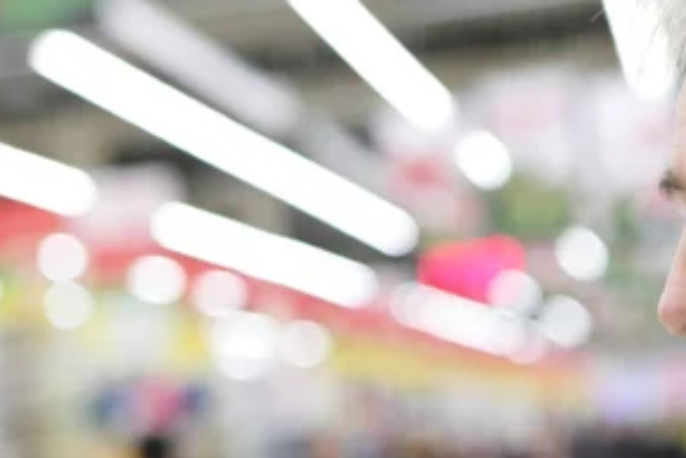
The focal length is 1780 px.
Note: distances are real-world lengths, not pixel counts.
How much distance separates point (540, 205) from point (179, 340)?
28.6 ft

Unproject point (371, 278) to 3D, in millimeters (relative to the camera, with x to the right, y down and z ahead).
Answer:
(425, 744, 26612)

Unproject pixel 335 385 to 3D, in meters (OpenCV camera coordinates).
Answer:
(-0.14, 3.06, 34.81)

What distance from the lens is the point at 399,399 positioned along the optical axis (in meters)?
39.3

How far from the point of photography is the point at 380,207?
1976cm

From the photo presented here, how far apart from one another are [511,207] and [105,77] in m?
5.05

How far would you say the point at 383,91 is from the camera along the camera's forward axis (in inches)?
507

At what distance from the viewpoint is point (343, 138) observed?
1882 centimetres

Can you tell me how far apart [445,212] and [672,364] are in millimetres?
16173

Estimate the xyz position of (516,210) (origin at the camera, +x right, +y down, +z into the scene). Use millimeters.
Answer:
(1473, -163, 15114)

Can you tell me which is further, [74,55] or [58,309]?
[58,309]

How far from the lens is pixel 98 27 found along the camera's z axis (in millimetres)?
7699

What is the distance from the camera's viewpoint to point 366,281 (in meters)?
26.3

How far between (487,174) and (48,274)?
215 inches

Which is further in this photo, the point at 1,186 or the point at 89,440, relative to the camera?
the point at 89,440

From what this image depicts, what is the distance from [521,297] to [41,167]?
13.5 metres

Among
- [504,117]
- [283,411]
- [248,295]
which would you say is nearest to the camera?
[504,117]

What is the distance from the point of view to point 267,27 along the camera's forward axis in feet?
49.0

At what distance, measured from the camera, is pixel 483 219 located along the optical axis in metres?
15.8

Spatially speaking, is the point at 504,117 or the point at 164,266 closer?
the point at 504,117

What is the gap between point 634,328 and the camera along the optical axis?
32583 mm

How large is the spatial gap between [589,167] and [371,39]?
12.5 feet

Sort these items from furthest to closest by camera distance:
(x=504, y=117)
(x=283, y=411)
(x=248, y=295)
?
1. (x=283, y=411)
2. (x=248, y=295)
3. (x=504, y=117)
